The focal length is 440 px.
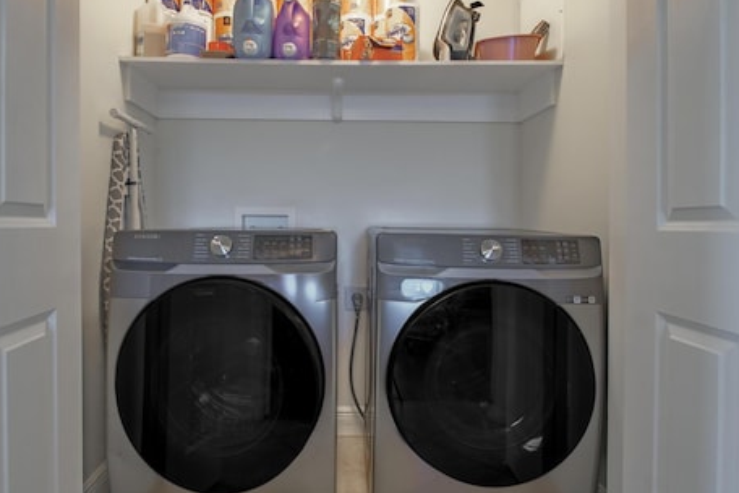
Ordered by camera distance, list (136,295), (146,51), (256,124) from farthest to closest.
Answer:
1. (256,124)
2. (146,51)
3. (136,295)

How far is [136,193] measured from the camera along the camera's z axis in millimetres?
1526

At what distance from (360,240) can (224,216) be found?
0.63 meters

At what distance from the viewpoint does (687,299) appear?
34.1 inches

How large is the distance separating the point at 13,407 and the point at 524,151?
194cm

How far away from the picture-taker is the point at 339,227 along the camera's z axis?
2022 millimetres

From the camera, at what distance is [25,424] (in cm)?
82

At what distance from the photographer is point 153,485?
4.03ft

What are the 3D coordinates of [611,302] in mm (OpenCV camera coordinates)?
(634, 145, 1194)

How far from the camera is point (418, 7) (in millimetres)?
2009

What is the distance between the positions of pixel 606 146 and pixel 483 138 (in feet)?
2.29

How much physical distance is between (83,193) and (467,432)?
52.7 inches

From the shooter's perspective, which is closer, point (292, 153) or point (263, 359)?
point (263, 359)

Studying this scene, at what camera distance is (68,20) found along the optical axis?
94 cm

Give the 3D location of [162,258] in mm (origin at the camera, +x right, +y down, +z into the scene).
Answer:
(-568, 32, 1200)

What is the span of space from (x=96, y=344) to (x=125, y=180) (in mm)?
551

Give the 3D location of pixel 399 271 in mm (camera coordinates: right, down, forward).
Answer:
(82, 68, 1251)

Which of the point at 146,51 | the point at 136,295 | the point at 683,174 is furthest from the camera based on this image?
the point at 146,51

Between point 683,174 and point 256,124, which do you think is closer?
point 683,174

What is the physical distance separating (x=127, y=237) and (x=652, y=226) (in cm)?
130

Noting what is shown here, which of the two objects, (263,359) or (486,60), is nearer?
(263,359)

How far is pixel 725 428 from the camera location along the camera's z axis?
0.80m

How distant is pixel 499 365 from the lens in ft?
4.17
